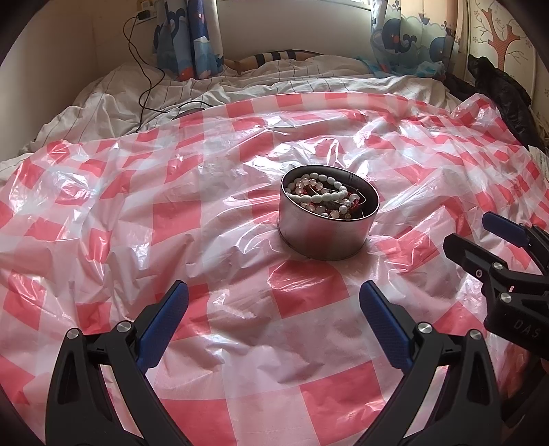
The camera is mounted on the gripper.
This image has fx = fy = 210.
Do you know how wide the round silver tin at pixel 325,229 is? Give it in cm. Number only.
8.7

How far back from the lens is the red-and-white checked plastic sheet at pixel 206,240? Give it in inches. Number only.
7.5

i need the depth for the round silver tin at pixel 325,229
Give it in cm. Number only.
16.8

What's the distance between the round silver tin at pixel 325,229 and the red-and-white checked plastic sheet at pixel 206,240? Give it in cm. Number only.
10.8

